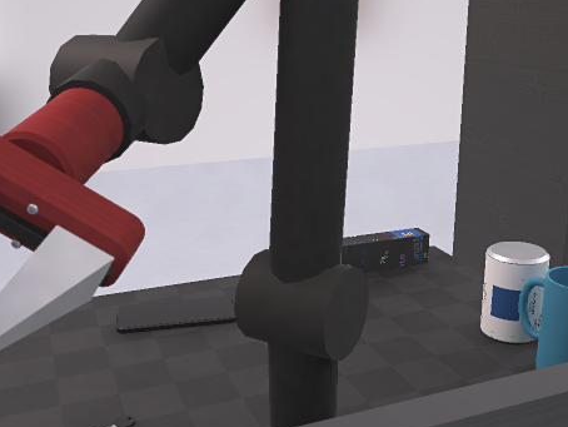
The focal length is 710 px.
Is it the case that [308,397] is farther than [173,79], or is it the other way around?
[308,397]

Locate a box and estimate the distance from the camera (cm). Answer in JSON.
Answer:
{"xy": [385, 249], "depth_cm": 108.5}

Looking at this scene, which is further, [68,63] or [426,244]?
[426,244]

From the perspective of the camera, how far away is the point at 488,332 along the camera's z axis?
860 millimetres

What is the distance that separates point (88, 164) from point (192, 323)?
0.544m

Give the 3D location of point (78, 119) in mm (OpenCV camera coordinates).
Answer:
(-113, -51, 398)

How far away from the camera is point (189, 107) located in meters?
0.505

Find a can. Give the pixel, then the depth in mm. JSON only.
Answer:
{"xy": [508, 287], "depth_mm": 826}

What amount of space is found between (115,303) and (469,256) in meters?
1.522

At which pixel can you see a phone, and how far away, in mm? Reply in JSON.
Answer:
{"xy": [174, 314], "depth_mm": 930}

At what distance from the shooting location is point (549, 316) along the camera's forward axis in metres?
0.753

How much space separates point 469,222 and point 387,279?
127.1 centimetres

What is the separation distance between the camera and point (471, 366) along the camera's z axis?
0.800m

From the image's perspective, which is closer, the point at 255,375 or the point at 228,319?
the point at 255,375

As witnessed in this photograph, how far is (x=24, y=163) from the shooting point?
357mm

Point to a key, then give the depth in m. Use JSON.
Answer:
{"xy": [118, 425], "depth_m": 0.699}

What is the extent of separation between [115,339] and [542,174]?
4.539 feet

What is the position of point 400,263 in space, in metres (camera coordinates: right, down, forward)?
(0.183, 0.078, 1.102)

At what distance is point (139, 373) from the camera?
2.629 ft

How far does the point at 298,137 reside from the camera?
492 millimetres

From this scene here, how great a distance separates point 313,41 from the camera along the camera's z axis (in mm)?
477
